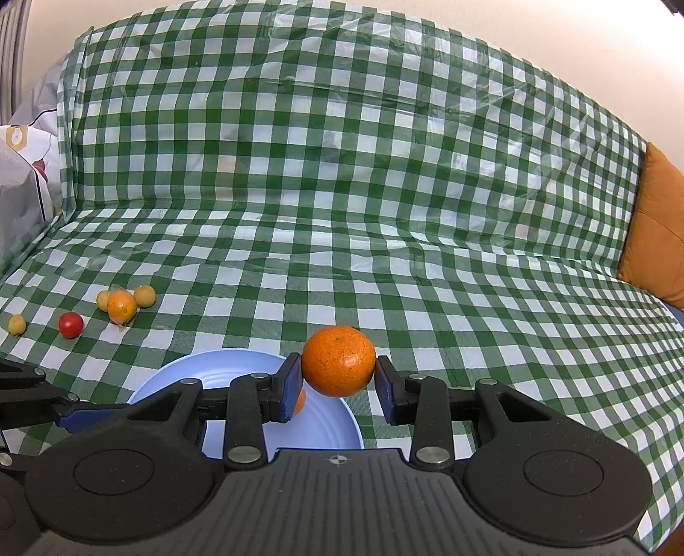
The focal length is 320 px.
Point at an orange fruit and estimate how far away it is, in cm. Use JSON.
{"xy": [338, 358], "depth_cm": 13.4}
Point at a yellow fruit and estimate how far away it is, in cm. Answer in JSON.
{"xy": [143, 294], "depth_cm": 33.5}
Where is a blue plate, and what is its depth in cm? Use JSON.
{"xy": [326, 423], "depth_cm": 26.0}
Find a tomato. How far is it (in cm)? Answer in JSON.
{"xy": [69, 325], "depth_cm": 26.6}
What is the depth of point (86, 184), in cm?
47.3
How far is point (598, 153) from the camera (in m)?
0.547
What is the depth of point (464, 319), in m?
0.412
